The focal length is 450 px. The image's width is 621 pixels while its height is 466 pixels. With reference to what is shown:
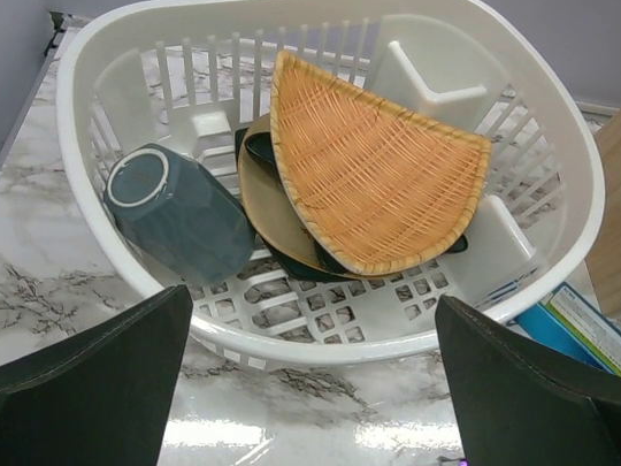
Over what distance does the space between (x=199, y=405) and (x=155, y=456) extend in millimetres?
271

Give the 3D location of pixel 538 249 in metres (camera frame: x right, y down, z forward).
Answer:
(0.193, 0.014, 0.371)

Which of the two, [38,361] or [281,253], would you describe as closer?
[38,361]

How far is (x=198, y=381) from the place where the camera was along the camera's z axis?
384 mm

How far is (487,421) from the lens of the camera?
0.099m

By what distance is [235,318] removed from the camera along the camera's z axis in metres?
0.409

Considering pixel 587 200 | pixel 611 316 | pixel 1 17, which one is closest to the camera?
pixel 587 200

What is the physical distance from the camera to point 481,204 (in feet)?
1.338

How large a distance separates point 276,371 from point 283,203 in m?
0.153

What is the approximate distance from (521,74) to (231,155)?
292mm

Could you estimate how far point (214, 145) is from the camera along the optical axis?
46.0 cm

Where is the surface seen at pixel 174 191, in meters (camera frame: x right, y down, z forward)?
(-0.091, -0.028, 0.307)

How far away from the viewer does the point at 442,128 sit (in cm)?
45.4

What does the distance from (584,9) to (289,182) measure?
47.0 cm

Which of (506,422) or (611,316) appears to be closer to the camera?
(506,422)

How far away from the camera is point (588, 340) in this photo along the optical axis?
1.352ft

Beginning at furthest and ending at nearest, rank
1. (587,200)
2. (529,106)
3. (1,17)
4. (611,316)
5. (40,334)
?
(1,17) → (611,316) → (529,106) → (40,334) → (587,200)

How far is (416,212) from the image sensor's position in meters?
0.413

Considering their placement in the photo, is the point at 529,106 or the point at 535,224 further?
the point at 529,106

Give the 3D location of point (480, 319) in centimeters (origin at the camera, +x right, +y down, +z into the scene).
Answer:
(4.4, 2.3, 11.5)

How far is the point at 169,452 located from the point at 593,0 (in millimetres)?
675

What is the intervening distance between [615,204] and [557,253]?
8.32 inches

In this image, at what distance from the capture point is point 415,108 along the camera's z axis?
46.2cm
